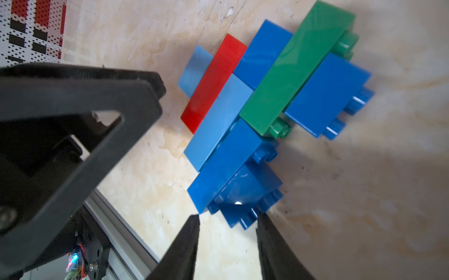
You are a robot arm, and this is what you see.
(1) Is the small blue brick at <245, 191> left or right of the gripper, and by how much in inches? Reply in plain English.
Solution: The left-right offset of the small blue brick at <245, 191> with respect to the end effector is 0.4 in right.
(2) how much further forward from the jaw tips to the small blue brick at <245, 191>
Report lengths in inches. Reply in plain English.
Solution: The approach-axis offset between the TCP and the small blue brick at <245, 191> is 0.3 in.
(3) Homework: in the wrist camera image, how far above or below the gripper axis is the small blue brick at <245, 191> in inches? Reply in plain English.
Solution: From the hand camera's perspective, the small blue brick at <245, 191> is offset from the gripper centerline by 0.8 in up.
